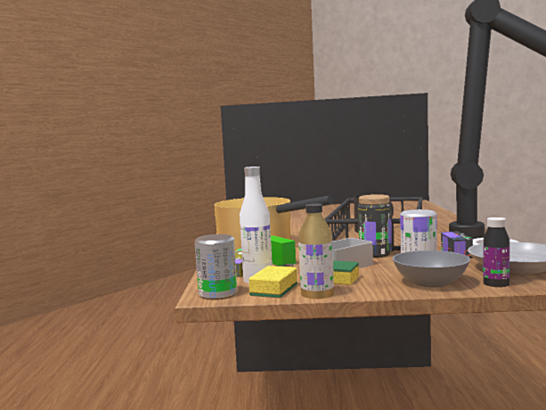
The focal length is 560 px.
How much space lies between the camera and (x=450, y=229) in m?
1.485

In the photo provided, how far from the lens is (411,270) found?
103.3 cm

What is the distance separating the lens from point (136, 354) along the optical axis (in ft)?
8.262

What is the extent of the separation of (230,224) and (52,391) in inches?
50.08

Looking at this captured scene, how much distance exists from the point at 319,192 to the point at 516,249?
104.0cm

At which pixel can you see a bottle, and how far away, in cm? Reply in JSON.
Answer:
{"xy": [315, 255], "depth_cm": 100.0}

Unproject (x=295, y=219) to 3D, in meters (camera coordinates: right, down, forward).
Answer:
(0.073, 0.049, 1.887)

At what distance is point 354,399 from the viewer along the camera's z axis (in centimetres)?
203.5

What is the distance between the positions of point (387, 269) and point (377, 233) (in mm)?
118

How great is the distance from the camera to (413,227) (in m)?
1.201

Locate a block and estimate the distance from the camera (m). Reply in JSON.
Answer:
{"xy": [282, 250], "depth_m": 1.247}

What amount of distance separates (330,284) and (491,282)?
0.291 metres

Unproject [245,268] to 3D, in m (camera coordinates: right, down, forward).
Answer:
(-0.056, 0.128, 1.133)

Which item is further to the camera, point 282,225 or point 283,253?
point 282,225

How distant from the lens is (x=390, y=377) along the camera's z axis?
220.4 cm

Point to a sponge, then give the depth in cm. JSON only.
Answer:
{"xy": [273, 282], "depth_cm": 102.4}

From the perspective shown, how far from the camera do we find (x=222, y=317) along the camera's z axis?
0.998 meters

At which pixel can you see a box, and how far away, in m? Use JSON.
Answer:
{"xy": [456, 242], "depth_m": 1.251}

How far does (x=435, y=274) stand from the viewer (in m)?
1.016
